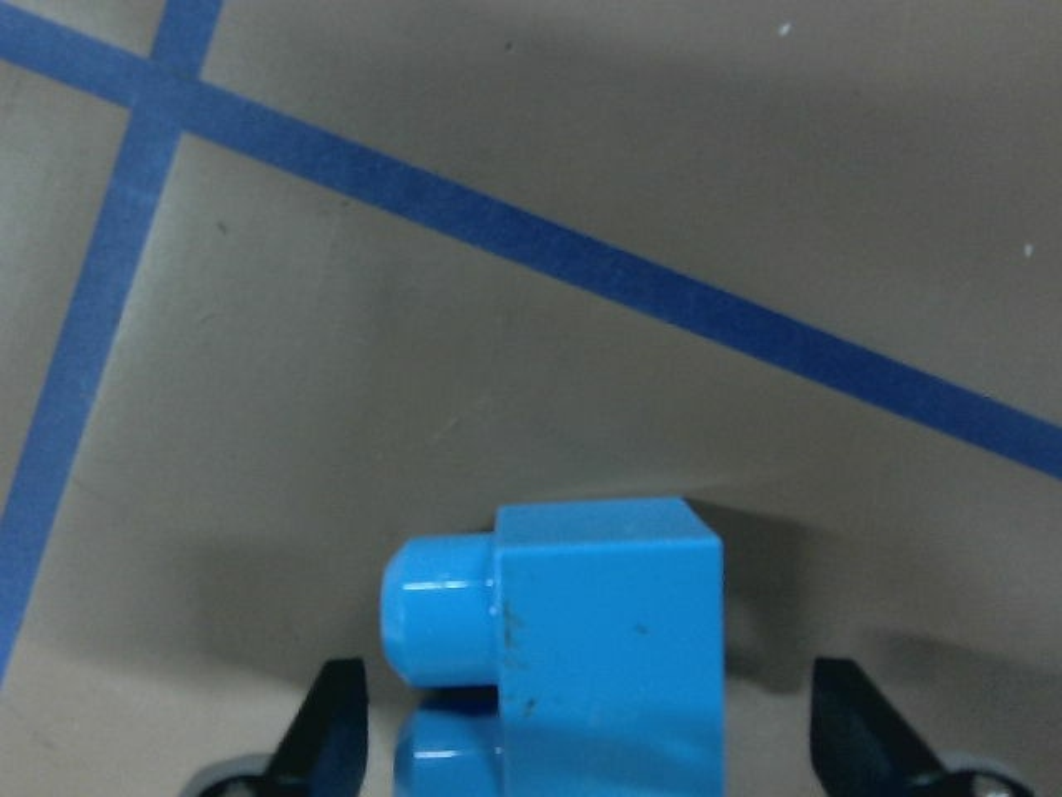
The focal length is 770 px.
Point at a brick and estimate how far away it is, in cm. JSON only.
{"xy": [581, 648], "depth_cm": 11.8}
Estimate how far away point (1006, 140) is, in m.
0.151
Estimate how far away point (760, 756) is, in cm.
16.1
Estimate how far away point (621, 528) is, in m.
0.127
